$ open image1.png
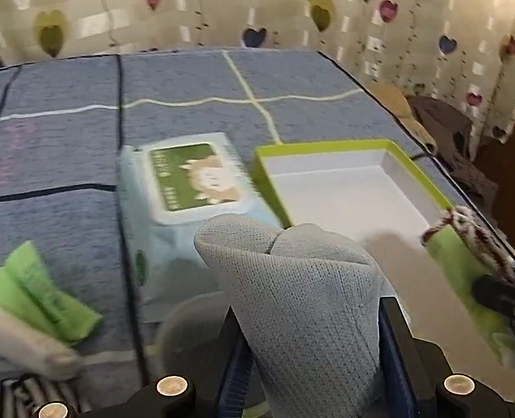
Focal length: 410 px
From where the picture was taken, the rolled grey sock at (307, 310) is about 92 millimetres away.
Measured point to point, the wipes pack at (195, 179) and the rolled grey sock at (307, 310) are 185 millimetres apart.
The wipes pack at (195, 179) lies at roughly 264 millimetres from the camera.
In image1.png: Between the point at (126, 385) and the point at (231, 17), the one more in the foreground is the point at (126, 385).
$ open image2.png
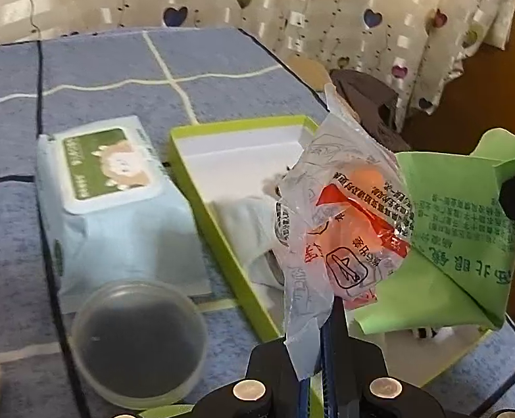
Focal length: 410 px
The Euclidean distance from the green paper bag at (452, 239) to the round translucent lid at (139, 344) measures 158 millimetres.
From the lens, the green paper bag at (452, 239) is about 167 millimetres away.
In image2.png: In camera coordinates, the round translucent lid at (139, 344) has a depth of 189 millimetres.
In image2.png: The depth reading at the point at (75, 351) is 176 millimetres.
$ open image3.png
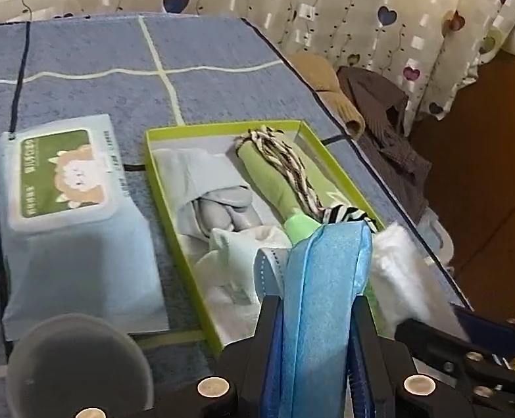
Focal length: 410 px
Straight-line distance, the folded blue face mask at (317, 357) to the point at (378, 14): 899 millimetres.
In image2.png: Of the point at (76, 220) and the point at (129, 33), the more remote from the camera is the point at (129, 33).
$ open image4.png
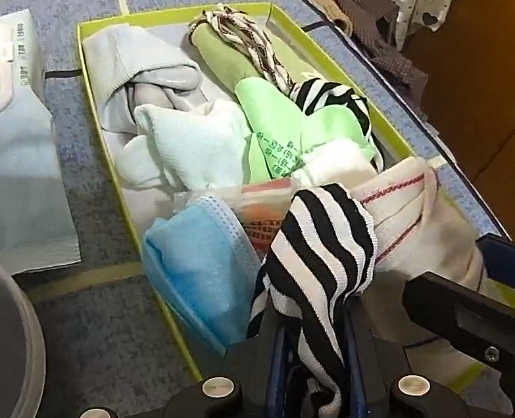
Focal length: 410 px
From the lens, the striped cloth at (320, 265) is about 111 millimetres away.
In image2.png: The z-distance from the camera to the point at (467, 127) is 977 millimetres.
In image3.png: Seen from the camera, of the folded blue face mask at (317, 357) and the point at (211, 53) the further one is the point at (211, 53).
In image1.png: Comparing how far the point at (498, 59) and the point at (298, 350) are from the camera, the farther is the point at (498, 59).
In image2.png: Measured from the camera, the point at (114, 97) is 434 millimetres away.
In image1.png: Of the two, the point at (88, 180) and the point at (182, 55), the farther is the point at (182, 55).
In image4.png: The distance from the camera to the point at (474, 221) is 232 millimetres.
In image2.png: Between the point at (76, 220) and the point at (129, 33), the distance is 444 millimetres.
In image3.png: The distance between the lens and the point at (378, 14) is 816 millimetres.
